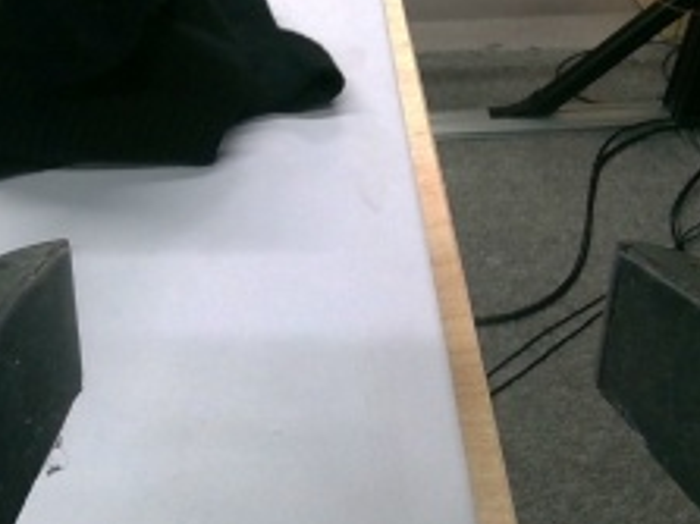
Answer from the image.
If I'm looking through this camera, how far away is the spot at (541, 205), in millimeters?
1256
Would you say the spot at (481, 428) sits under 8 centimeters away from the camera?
No.
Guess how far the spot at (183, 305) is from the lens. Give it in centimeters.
17.3
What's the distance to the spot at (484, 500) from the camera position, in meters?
0.140
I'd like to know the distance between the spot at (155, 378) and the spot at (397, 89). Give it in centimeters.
13.8
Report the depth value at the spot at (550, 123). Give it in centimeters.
143.1
